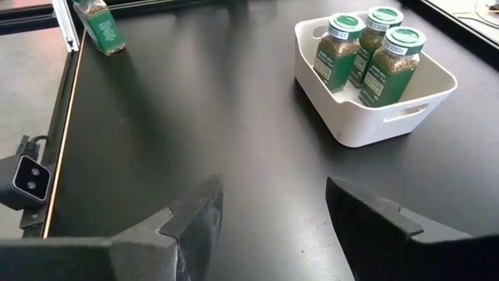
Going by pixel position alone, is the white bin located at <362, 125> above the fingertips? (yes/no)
Yes.
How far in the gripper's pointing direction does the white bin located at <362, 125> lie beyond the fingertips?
18.8 centimeters.
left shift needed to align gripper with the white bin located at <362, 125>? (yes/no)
No.
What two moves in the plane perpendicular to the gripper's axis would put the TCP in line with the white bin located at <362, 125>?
12.0 centimeters right, then 3.0 centimeters down.
